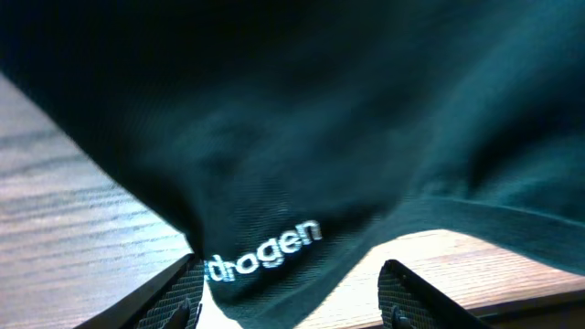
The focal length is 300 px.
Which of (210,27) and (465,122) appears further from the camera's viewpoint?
(465,122)

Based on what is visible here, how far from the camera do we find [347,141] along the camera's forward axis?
8.6 cm

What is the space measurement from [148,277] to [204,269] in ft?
0.12

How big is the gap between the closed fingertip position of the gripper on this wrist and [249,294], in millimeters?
17

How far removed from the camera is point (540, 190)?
9.8 centimetres

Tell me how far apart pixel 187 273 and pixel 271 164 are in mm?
41

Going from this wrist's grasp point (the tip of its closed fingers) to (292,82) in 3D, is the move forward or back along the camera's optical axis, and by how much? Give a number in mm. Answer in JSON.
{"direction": "back", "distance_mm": 24}

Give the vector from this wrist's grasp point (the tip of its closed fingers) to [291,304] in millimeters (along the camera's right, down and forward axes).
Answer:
(0, 15, 9)

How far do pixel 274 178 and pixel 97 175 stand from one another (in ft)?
0.16

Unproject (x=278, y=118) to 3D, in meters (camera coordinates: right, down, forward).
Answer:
(-0.004, -0.012, 0.077)

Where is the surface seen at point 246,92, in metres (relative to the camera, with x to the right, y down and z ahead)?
(-0.011, -0.017, 0.071)

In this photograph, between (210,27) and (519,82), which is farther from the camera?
(519,82)

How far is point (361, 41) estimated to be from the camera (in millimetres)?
68

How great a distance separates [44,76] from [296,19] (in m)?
0.06

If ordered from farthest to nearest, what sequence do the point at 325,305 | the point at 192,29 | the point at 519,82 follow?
1. the point at 325,305
2. the point at 519,82
3. the point at 192,29

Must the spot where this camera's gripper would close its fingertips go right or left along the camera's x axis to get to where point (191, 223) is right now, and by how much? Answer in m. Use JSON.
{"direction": "left", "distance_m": 0.031}

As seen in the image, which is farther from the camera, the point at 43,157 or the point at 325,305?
the point at 325,305

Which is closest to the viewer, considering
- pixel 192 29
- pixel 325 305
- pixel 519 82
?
pixel 192 29

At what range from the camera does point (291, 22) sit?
0.06 meters

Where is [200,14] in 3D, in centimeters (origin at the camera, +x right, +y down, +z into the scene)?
(-1.9, -3.1, 6.0)

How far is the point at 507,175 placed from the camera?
0.10 meters

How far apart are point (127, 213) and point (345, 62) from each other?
80mm

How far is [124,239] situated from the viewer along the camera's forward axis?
102 mm

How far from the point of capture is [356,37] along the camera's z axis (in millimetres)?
67

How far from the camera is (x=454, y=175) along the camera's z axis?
3.95 inches

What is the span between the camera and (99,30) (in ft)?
0.19
